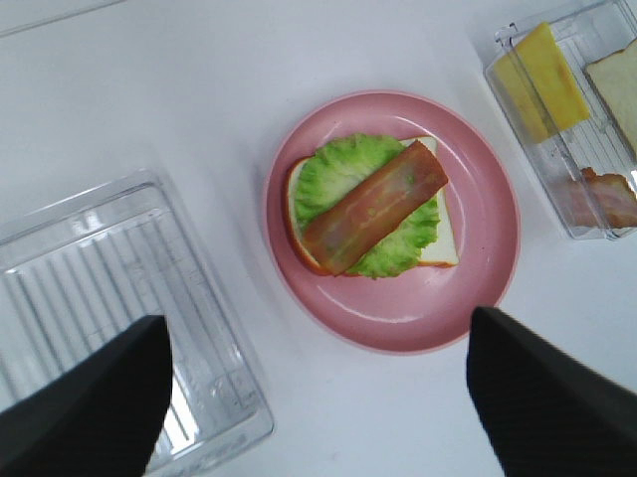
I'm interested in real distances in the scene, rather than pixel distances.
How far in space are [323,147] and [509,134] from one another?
0.188m

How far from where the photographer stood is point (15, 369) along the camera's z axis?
0.340 metres

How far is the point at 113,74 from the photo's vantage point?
39.0 cm

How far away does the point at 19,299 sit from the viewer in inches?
13.71

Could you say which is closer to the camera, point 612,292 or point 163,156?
point 163,156

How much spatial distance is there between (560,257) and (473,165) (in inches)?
4.65

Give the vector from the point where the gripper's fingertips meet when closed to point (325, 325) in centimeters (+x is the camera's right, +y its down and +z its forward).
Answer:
(0.7, 4.9, 24.4)

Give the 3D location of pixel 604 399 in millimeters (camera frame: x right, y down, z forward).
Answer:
(45, 29, 78)

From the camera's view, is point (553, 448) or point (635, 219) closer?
point (553, 448)

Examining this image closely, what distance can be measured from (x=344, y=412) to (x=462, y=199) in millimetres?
199

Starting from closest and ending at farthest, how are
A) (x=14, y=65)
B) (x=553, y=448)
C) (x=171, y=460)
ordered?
(x=553, y=448)
(x=171, y=460)
(x=14, y=65)

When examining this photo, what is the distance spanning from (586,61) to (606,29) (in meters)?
0.045

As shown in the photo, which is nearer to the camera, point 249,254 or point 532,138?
point 249,254

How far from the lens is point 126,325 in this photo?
0.359 m

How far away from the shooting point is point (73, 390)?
3.30 inches

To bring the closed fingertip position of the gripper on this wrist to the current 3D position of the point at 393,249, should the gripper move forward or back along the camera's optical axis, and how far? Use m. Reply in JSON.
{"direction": "forward", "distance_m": 0.260}

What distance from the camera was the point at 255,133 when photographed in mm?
404

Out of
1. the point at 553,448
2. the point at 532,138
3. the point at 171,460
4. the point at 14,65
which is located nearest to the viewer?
the point at 553,448

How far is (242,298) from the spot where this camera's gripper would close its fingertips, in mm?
266

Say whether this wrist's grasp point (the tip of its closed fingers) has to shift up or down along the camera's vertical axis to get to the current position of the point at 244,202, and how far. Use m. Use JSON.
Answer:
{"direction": "up", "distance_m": 0.043}

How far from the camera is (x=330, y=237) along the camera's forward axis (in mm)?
366

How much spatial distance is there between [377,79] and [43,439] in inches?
16.08

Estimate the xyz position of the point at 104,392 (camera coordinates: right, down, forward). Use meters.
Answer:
(-0.037, 0.030, 0.086)

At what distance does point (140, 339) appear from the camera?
102mm

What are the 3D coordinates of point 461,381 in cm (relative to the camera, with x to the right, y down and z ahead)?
(11.7, 13.3, 40.0)

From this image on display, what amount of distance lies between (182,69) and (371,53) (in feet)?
0.541

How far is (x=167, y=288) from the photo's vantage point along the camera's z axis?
14.49 inches
